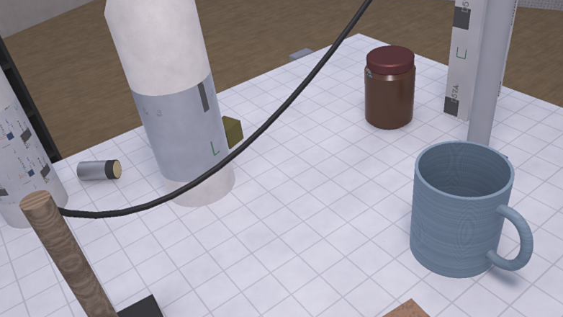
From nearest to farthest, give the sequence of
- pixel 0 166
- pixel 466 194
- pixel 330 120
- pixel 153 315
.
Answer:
pixel 153 315
pixel 466 194
pixel 0 166
pixel 330 120

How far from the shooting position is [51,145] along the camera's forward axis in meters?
1.78

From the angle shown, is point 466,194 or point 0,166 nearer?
point 466,194

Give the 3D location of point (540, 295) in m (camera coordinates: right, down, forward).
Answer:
(0.236, 0.125, 0.420)

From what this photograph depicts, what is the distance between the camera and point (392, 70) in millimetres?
599

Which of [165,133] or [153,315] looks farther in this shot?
[165,133]

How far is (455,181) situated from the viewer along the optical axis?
0.48 m

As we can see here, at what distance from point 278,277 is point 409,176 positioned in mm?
213

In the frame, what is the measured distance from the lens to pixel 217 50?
287.5 centimetres

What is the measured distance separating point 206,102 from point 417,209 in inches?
9.69

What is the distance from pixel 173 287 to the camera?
1.574ft

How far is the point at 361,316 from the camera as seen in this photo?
425 mm

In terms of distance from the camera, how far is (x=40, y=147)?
0.57 m

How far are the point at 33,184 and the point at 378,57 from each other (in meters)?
0.45

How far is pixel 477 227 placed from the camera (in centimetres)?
40.4

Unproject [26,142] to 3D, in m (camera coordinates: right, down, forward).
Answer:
(-0.288, -0.018, 0.539)

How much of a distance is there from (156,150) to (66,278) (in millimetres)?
220
